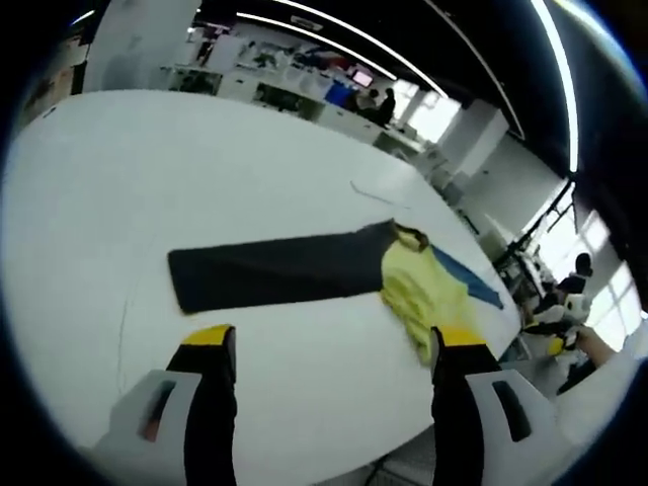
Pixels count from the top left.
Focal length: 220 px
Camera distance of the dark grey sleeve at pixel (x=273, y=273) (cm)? 27.8
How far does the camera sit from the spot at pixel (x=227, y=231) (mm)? 293
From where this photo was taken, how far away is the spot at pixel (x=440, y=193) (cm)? 343.1
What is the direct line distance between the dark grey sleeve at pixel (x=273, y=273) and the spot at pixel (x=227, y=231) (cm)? 9.8
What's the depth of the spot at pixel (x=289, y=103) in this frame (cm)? 273.0
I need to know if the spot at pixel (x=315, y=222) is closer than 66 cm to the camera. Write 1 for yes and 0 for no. 1
